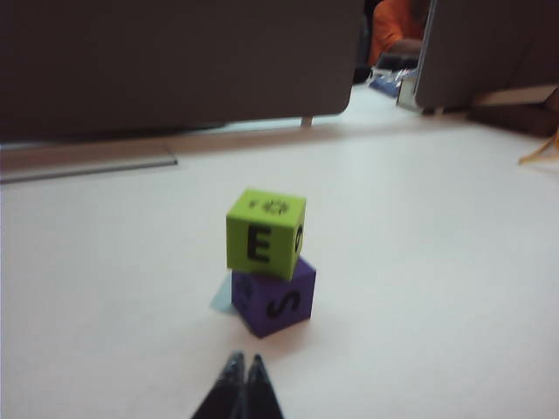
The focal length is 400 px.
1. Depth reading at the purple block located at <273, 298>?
29.9 cm
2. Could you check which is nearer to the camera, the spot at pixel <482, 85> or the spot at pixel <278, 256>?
The spot at pixel <278, 256>
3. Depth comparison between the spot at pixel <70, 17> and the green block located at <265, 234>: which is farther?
The spot at pixel <70, 17>
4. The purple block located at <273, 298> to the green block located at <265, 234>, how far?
5.2 cm
